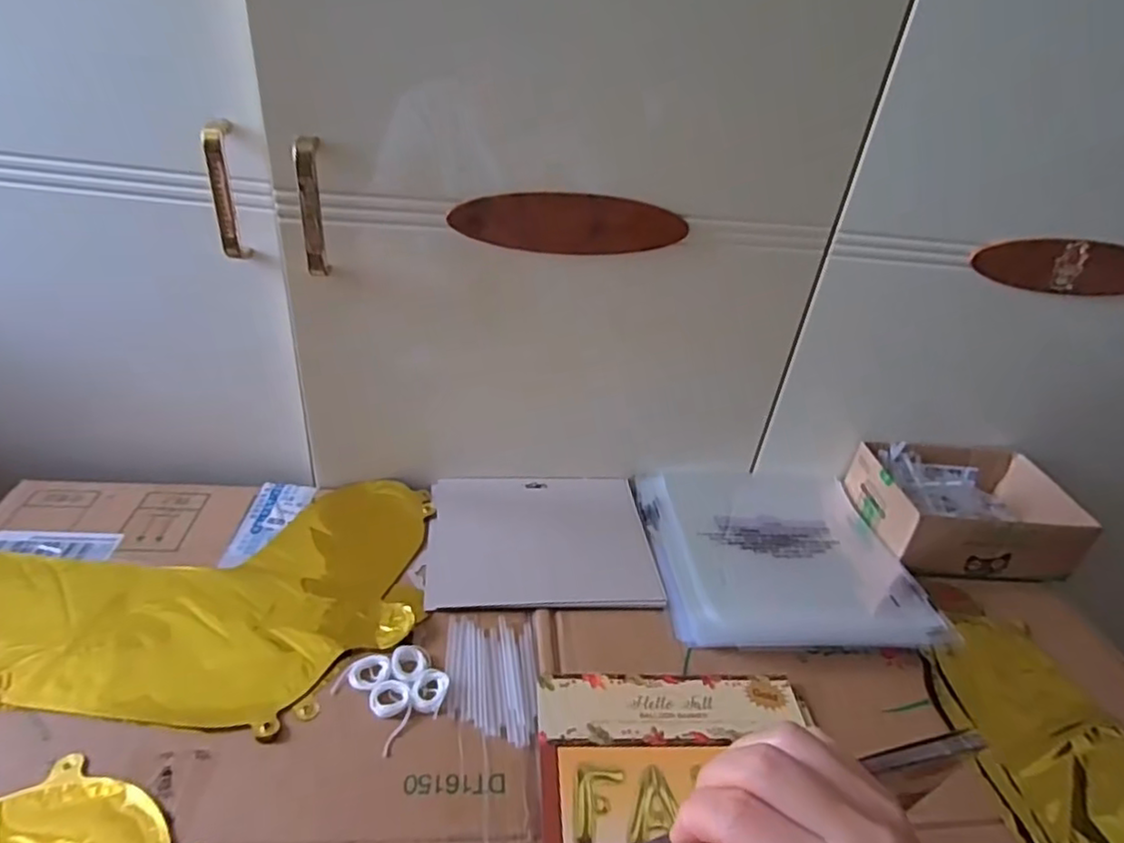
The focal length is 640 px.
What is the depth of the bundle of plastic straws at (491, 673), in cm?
47.7
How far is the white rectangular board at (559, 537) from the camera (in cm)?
59.6
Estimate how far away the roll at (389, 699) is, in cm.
44.9
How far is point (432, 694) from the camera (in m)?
0.46
